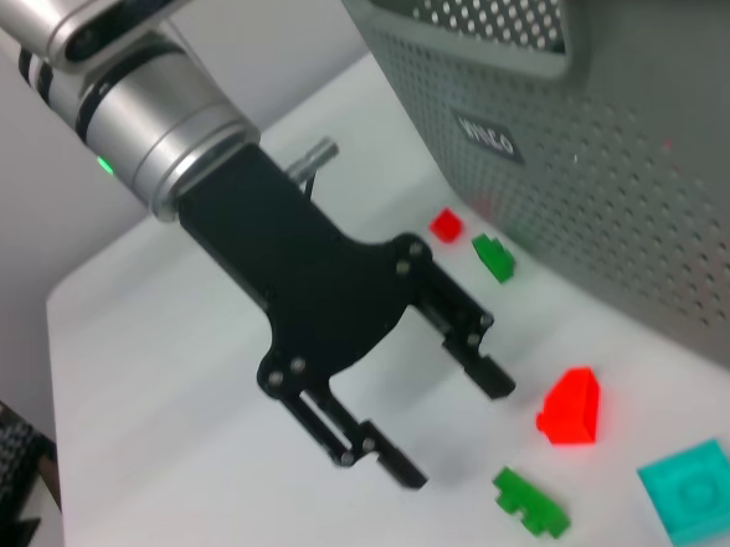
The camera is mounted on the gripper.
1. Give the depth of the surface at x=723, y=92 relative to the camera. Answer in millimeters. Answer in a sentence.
The depth of the surface at x=723, y=92 is 195 millimeters.
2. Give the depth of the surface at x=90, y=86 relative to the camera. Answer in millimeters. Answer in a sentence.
The depth of the surface at x=90, y=86 is 279 millimeters.
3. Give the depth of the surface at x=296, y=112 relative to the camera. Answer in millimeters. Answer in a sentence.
The depth of the surface at x=296, y=112 is 770 millimeters.
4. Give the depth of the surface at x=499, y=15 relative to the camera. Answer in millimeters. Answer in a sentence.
The depth of the surface at x=499, y=15 is 505 millimeters.
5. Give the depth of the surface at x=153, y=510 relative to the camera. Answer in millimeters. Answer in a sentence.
The depth of the surface at x=153, y=510 is 441 millimeters.
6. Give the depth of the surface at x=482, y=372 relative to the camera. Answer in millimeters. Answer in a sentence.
The depth of the surface at x=482, y=372 is 318 millimeters.
